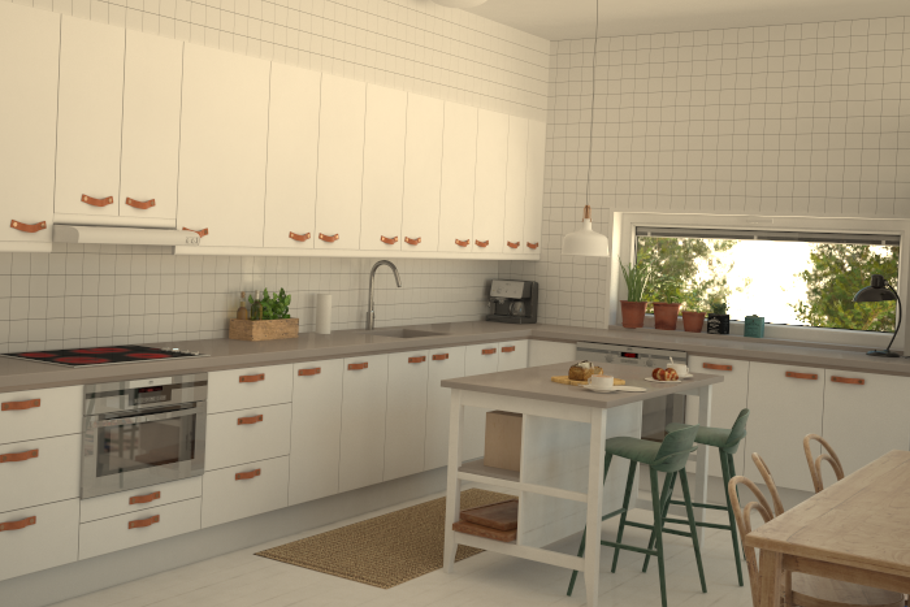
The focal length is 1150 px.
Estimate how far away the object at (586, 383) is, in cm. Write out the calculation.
Opposite edges: (551, 380), (625, 383)
Physical span ≈ 34.1 cm
Span in the image = √((625 − 551)² + (383 − 380)²) = 74 px
Distance = focal length × physical span ÷ span in the image = 1150 × 34.1 ÷ 74 = 529.9 cm
